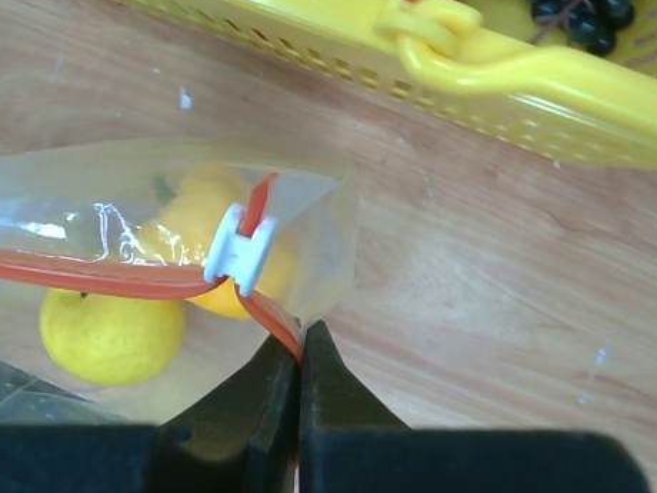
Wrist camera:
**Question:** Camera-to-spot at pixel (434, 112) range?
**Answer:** 355 mm

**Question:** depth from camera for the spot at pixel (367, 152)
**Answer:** 374 mm

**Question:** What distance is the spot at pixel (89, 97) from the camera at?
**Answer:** 384 mm

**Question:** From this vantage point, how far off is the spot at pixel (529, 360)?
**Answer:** 375 mm

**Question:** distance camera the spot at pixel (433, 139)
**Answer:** 371 mm

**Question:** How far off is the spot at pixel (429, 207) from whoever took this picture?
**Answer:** 374 mm

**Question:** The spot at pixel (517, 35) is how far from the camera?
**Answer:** 352 mm

